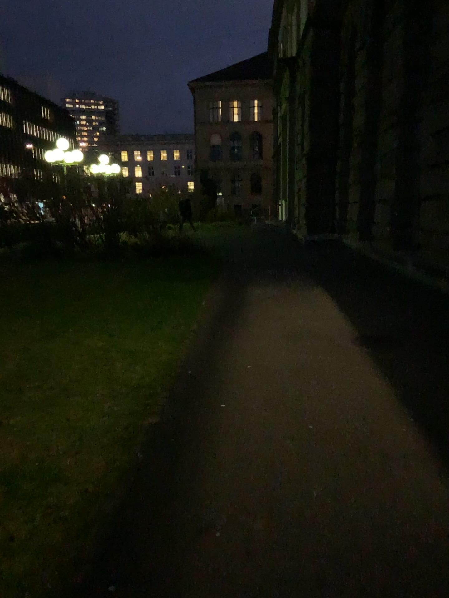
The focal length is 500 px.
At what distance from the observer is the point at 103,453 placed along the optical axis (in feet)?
9.60

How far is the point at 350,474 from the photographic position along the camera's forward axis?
8.68 ft

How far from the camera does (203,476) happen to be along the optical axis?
2.67m

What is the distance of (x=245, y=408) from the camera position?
349 cm

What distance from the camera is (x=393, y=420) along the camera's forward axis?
3.21 meters

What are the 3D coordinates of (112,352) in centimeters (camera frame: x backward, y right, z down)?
(-465, -104, 57)

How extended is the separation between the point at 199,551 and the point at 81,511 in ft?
2.10

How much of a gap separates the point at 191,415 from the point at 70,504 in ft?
3.70

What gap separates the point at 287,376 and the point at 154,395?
3.59 ft

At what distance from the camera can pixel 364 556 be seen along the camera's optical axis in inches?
81.1

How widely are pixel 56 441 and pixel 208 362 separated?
1682 millimetres

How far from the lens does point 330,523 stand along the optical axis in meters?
2.27

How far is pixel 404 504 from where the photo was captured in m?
2.38

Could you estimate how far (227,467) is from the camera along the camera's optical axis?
2.75 m

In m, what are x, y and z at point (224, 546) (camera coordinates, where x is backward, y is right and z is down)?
(-2.14, 0.00, 1.10)

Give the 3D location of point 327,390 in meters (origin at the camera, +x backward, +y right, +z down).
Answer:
(-3.75, 0.79, 0.74)
